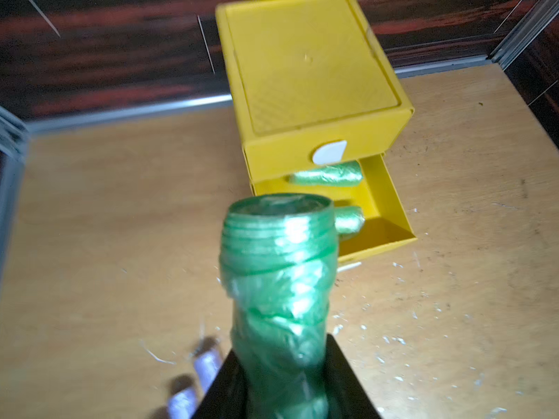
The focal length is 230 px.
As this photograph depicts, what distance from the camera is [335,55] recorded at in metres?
0.265

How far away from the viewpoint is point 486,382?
352 mm

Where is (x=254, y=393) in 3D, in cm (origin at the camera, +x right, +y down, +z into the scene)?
(-0.8, 5.2, 7.0)

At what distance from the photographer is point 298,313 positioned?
6.9cm

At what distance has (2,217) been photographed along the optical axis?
16.63 inches

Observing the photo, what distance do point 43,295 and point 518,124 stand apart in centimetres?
97.2

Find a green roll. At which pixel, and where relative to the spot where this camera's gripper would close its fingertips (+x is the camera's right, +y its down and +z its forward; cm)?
(278, 276), offset (-0.1, -3.4, -2.8)

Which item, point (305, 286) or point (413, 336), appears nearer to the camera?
point (305, 286)

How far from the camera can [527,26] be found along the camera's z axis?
20.90 inches

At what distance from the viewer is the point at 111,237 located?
0.415m

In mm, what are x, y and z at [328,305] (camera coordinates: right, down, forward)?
(16, 30, 77)

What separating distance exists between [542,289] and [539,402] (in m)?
0.165

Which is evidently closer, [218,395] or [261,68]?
[218,395]

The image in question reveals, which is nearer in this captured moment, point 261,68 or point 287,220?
point 287,220

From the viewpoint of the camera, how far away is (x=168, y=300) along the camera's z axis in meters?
0.382

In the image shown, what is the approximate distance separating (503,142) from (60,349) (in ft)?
2.920

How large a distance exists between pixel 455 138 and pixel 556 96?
255 mm

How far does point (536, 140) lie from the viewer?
50.5 centimetres
